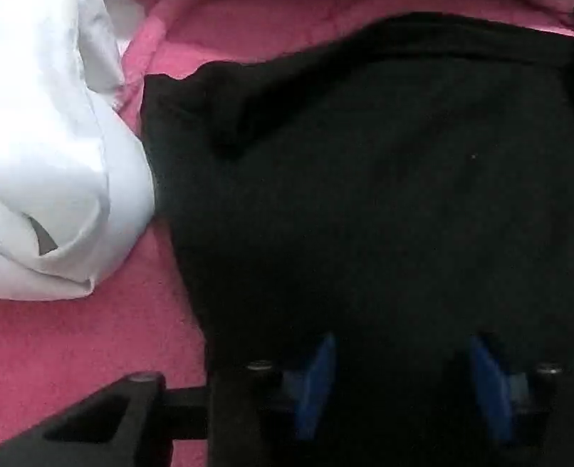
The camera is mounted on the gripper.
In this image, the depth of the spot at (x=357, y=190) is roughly 18 centimetres.
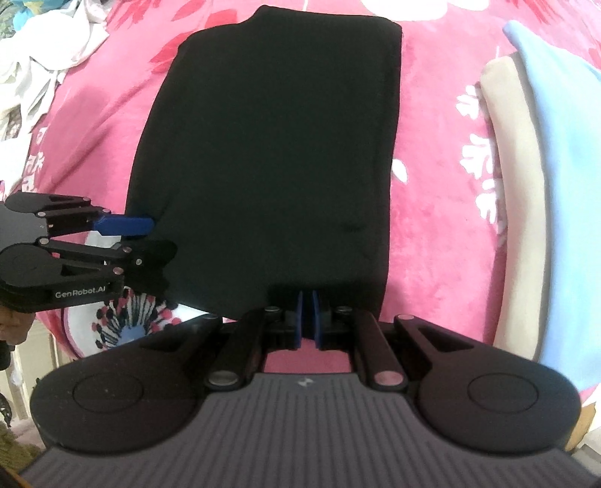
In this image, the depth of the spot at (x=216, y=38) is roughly 24 centimetres.
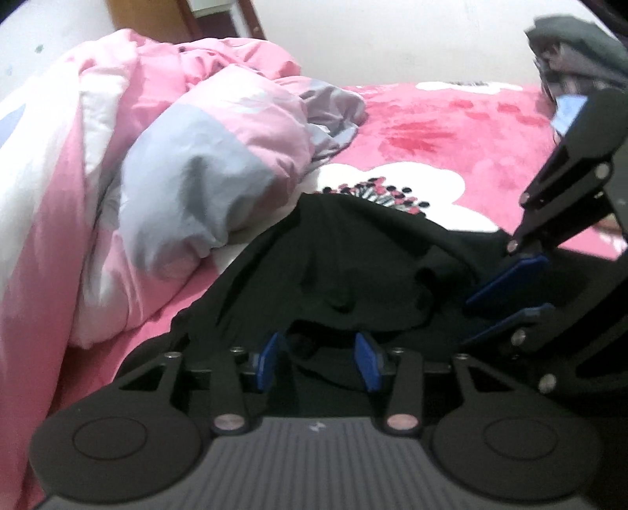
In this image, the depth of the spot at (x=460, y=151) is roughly 30 centimetres.
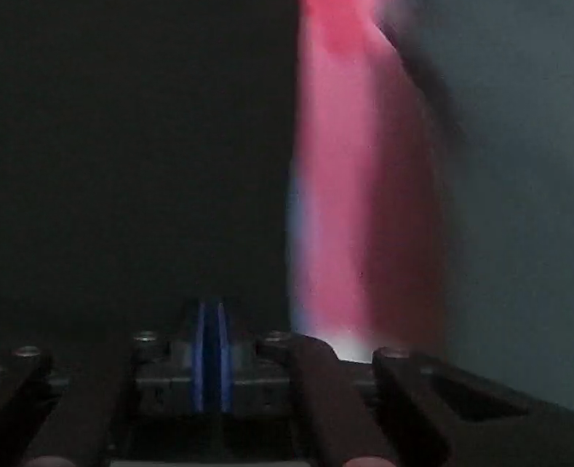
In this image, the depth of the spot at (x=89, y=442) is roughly 6 centimetres.
